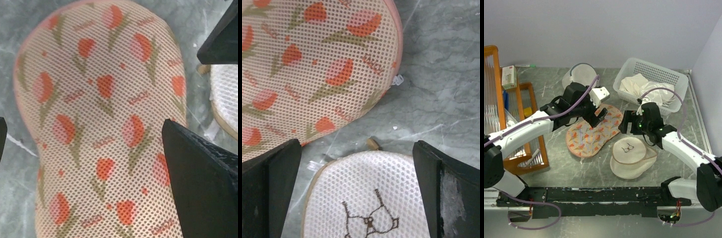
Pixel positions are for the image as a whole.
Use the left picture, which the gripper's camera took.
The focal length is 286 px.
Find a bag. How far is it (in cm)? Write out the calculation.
Pixel: (99, 103)
Edges: (24, 122), (187, 122)
Size in pixels = 187 - 24 = 163 px
Physical size: about 16.2 cm
Depth = focal length * physical size / size in pixels = 286 * 16.2 / 163 = 28.4 cm
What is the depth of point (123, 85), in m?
0.291
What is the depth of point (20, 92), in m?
0.291
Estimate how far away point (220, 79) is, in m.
0.297
